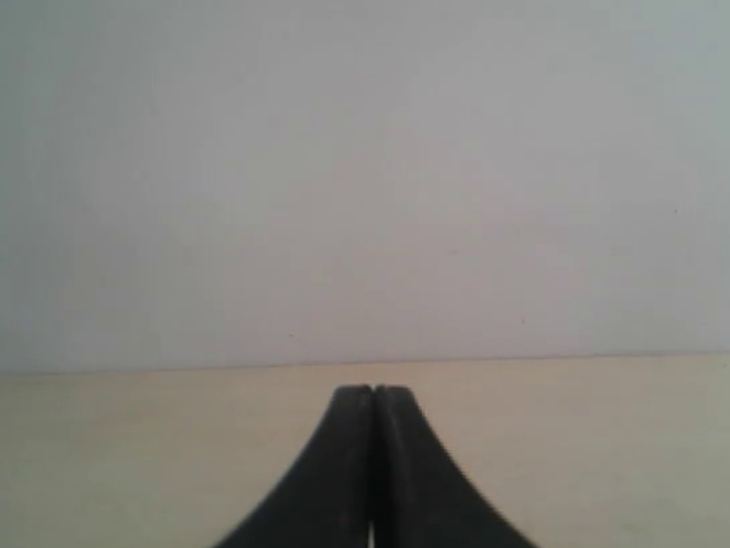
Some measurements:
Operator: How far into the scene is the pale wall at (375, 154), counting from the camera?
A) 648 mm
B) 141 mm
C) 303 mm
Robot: A
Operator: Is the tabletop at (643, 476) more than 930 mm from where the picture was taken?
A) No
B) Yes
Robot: A
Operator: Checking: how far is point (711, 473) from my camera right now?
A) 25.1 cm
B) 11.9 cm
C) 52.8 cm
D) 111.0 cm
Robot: C
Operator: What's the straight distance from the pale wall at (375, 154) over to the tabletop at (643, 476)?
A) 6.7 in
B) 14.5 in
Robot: B
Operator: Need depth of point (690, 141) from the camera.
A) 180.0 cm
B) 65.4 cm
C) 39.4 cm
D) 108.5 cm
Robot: B
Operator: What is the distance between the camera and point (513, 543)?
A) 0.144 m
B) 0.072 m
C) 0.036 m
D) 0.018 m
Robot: B
